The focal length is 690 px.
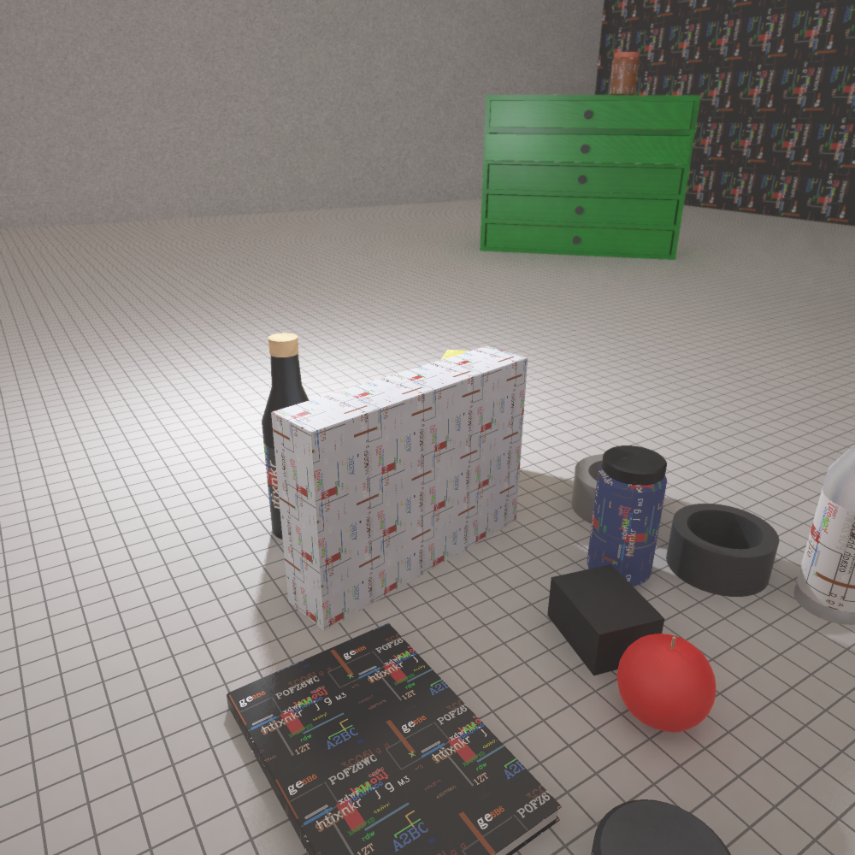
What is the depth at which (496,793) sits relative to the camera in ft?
1.56

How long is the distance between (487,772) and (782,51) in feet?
12.70

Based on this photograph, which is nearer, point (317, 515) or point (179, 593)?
point (317, 515)

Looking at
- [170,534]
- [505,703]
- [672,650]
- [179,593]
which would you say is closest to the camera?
[672,650]

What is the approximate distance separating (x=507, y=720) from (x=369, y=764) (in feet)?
0.39

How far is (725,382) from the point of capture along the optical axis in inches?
49.95

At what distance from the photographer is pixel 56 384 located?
1230mm

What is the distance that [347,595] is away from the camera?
2.137ft

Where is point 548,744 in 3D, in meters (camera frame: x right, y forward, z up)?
(0.093, 0.530, -0.244)

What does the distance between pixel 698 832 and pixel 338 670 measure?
0.956 ft

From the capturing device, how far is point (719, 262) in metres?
2.34

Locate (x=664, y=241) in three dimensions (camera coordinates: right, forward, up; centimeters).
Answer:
(81.4, 235.8, 63.8)

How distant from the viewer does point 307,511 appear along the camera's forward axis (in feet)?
1.97

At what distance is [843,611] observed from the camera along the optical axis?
2.147ft

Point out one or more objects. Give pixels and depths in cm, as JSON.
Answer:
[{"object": "book", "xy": [386, 757], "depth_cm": 50.2}, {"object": "box", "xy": [600, 616], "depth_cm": 59.7}]

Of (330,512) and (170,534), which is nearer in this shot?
(330,512)

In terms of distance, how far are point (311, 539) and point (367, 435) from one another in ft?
0.34

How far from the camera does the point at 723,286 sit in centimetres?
200.5
